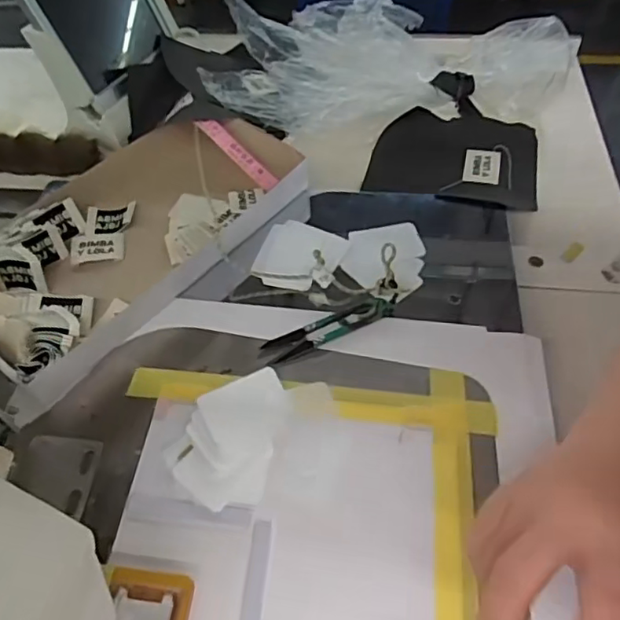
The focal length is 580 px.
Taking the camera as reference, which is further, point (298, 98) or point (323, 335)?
point (298, 98)

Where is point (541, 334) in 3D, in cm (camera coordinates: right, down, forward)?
(18.6, 1.9, 47.9)

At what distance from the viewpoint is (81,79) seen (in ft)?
1.862

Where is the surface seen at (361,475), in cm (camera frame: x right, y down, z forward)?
(3.3, 10.8, 39.4)

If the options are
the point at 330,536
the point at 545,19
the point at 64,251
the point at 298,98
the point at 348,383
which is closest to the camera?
the point at 330,536

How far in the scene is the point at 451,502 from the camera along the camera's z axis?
1.249ft

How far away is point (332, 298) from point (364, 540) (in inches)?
7.77

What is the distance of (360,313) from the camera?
468mm

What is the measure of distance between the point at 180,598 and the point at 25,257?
298 millimetres

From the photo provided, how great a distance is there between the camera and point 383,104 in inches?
23.15

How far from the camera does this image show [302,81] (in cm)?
57.3

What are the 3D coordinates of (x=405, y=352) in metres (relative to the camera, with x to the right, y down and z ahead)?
(0.073, 0.031, 0.449)

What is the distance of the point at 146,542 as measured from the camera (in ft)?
1.221

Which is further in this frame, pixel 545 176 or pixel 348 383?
pixel 545 176

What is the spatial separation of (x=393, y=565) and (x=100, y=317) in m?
0.287

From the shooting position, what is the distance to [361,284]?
483 millimetres

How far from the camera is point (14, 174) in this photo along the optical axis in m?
0.606

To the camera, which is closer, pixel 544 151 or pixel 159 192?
pixel 159 192

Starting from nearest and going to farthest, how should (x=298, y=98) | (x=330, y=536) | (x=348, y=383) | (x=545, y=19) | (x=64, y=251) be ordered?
(x=330, y=536), (x=348, y=383), (x=64, y=251), (x=298, y=98), (x=545, y=19)

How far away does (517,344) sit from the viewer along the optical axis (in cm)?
45.3

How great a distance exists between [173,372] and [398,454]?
17.6 centimetres

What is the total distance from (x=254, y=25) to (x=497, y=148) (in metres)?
0.295
